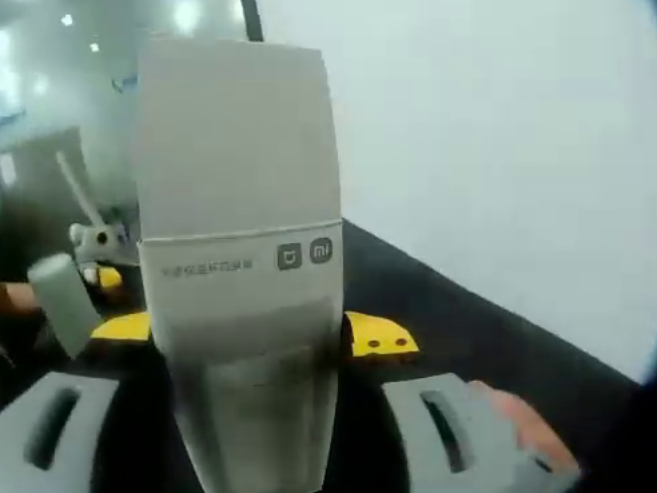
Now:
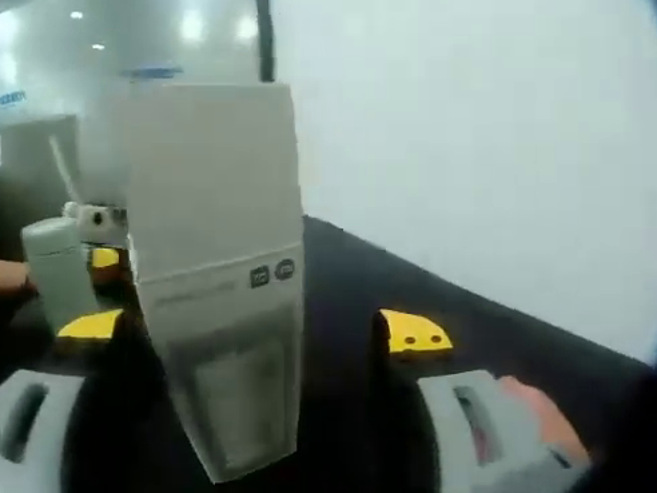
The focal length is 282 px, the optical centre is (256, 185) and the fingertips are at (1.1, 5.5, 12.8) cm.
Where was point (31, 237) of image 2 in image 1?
[37, 279]
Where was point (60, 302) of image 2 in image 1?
[72, 331]
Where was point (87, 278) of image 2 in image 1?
[93, 307]
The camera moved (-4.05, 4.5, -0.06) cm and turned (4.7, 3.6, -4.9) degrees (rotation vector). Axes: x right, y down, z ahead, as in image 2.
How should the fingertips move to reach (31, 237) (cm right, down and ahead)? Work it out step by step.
In image 1: (37, 279)
Lens distortion: too large to triangulate
Estimated depth: about 18.3 cm
Right of the camera: about -19.5 cm
Down from the camera: about 4.5 cm
Offset = (right, down, depth) - fingertips = (-19.5, 4.5, 18.3) - (1.1, 5.5, 12.8) = (-20.6, -1.0, 5.5) cm
If I closed now, would that point be between the fingertips? no
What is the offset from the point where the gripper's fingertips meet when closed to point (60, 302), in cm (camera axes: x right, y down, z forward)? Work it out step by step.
In image 1: (72, 331)
Lens distortion: too large to triangulate
Estimated depth: about 19.4 cm
Right of the camera: about -17.8 cm
Down from the camera: about 10.7 cm
Offset = (right, down, depth) - fingertips = (-17.8, 10.7, 19.4) - (1.1, 5.5, 12.8) = (-18.9, 5.2, 6.6) cm
If I closed now, would that point be between the fingertips? no
